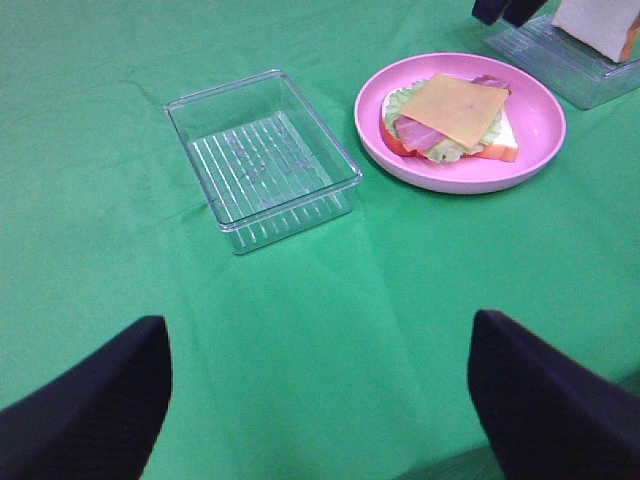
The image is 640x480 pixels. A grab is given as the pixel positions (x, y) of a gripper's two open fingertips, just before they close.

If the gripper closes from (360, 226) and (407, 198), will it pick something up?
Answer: No

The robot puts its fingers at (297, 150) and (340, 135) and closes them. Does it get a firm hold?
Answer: Yes

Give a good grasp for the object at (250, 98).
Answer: [[293, 149], [339, 129]]

